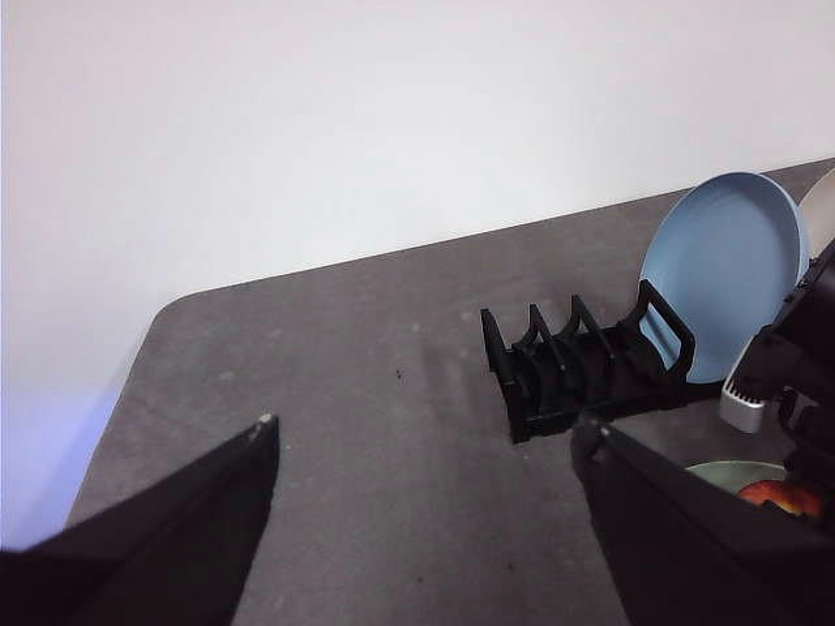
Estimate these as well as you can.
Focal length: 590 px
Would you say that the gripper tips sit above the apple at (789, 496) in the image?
yes
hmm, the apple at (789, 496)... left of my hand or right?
right
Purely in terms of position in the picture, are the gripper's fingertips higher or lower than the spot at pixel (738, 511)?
higher
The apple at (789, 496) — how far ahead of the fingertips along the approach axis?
18.3 cm
